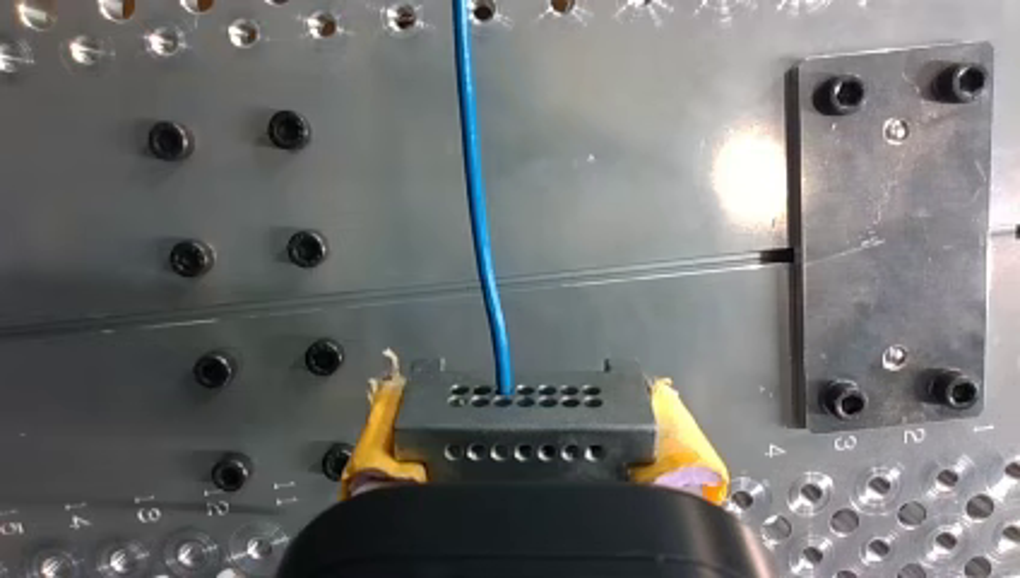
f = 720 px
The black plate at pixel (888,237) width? around 2.0 inches
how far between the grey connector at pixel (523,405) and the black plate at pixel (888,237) around 5.0 inches
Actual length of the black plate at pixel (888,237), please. around 3.9 inches
